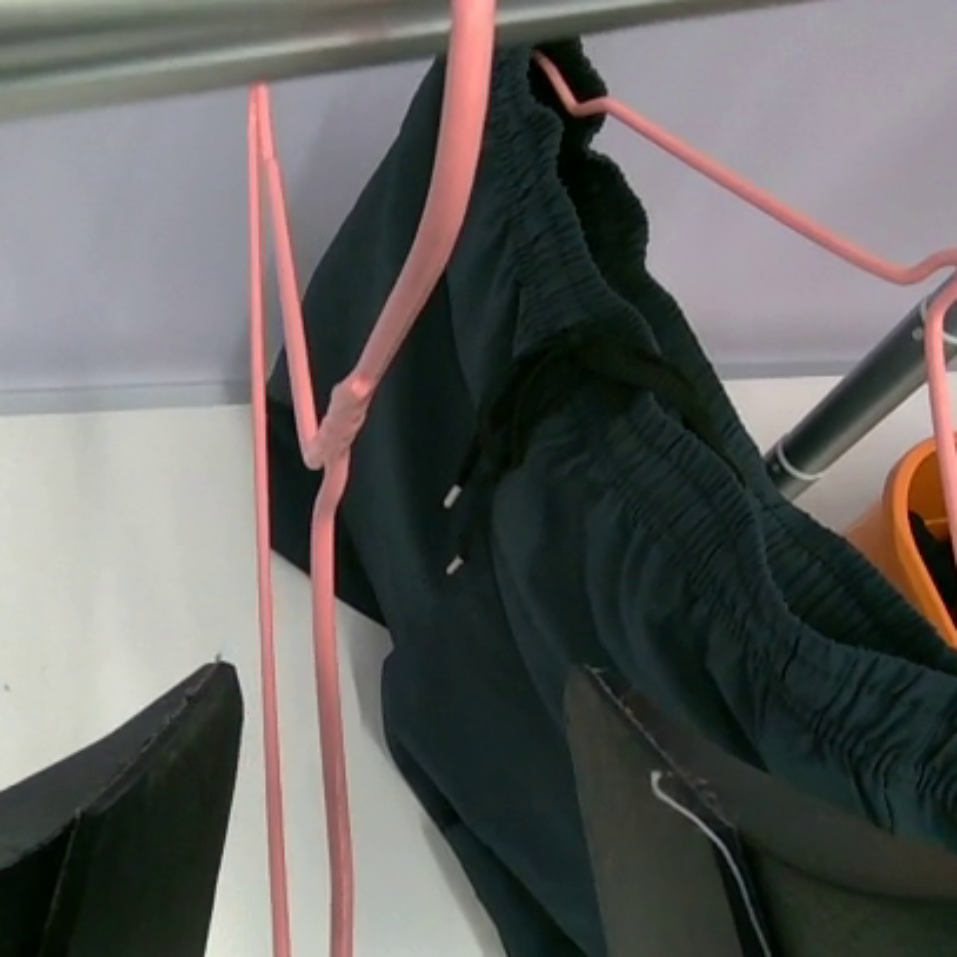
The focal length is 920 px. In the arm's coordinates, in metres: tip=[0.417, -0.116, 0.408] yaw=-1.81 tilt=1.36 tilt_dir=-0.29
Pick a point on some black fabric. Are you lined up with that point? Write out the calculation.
Black fabric: pixel (643, 553)
Spot straight below the gripper: (240, 947)
Error right in the image ≈ 0.117 m
Error up in the image ≈ 0.112 m
Image right, in the arm's axes = (cos(yaw), sin(yaw)) = (cos(-1.81), sin(-1.81)) = (-0.237, -0.972)
Image up, in the arm's axes = (-sin(yaw), cos(yaw)) = (0.972, -0.237)
Move = error right · image right + error up · image up = 0.117 · (-0.237, -0.972) + 0.112 · (0.972, -0.237) = (0.081, -0.140) m
Target = tip + move = (0.417, -0.116) + (0.081, -0.140) = (0.498, -0.256) m
Distance to move = √(0.081² + (-0.140)²) = 0.162 m
Lined up (within 0.02 m)? 0.162 ≥ 0.02, so no
